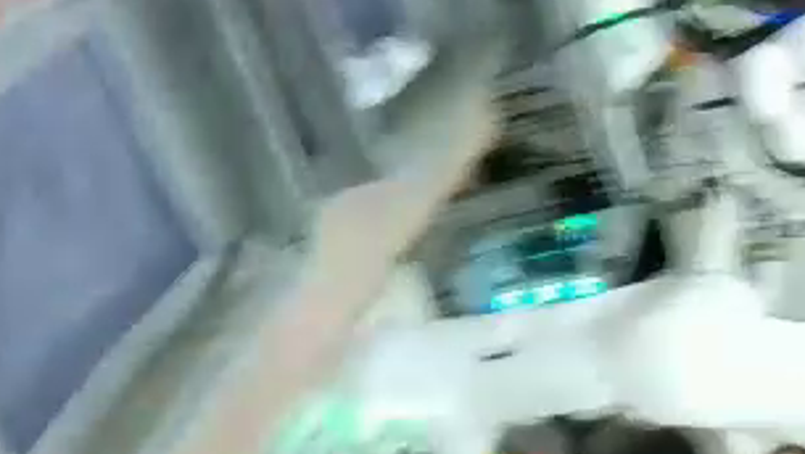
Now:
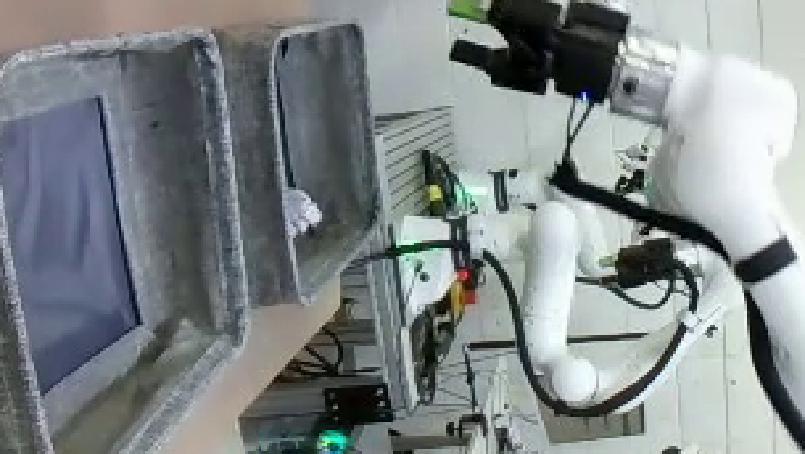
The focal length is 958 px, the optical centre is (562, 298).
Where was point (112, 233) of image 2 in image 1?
[136, 175]
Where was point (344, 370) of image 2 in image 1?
[563, 157]
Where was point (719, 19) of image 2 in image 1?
out of view
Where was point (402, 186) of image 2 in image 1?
out of view
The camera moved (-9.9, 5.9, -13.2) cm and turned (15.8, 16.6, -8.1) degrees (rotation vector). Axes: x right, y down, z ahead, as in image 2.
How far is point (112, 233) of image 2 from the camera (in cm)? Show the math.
Match in image 1: (136, 175)
Lens distortion: too large to triangulate
Depth by eye ≈ 58.0 cm
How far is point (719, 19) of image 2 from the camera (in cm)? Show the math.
Match in image 1: out of view, so can't triangulate
Depth by eye ≈ 337.9 cm
